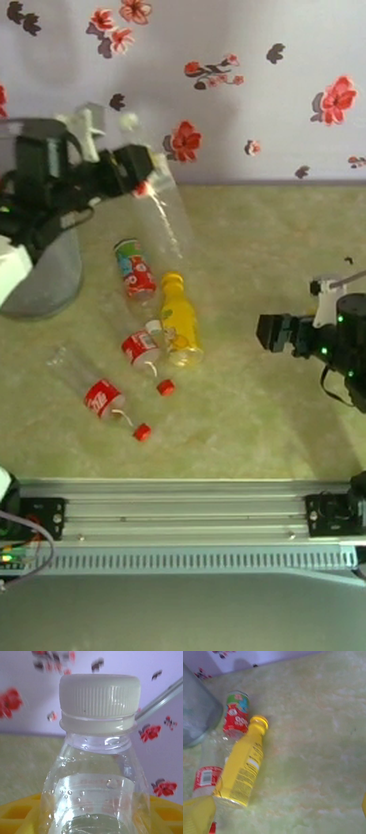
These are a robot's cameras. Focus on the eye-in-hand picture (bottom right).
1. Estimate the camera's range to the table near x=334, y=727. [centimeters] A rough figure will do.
30
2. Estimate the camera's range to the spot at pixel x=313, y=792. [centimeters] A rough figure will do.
26
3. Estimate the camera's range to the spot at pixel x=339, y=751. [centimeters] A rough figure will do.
27
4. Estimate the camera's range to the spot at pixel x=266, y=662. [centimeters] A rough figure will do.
59
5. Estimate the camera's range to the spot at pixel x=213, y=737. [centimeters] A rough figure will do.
46
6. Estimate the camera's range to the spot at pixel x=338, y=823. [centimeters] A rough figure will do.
22
